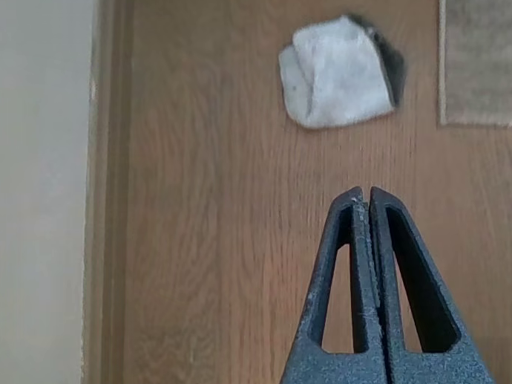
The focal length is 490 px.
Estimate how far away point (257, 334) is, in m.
0.620
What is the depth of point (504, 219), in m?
0.625
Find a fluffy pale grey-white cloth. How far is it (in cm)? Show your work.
Position in the image: (335, 84)
Edges: (319, 23), (346, 124)
Span in the image = √((346 − 319)² + (124 − 23)²) = 105 px
Real span ≈ 12.4 cm
Depth = focal length × real span ÷ span in the image = 490 × 12.4 ÷ 105 = 57.9 cm
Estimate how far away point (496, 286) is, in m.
0.624
